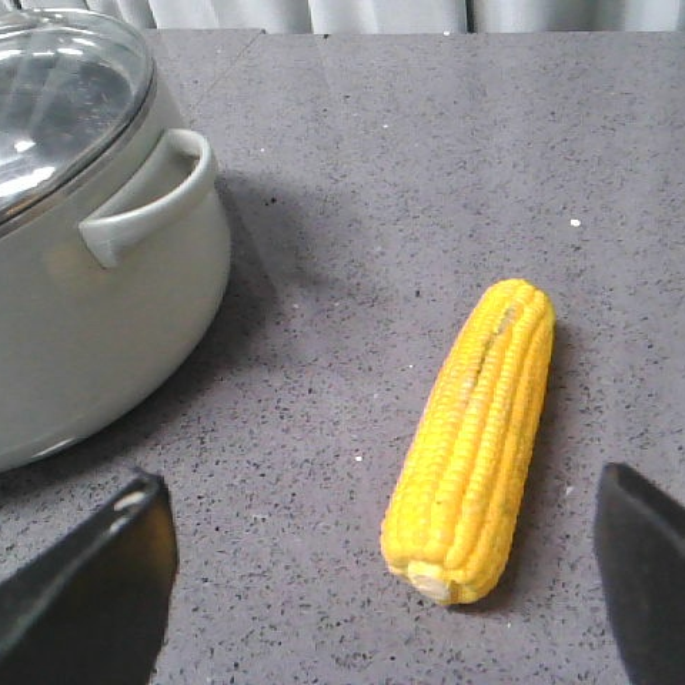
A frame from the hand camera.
In the real world, how wide is the corn at (477, 435)? Approximately 4.8 cm.
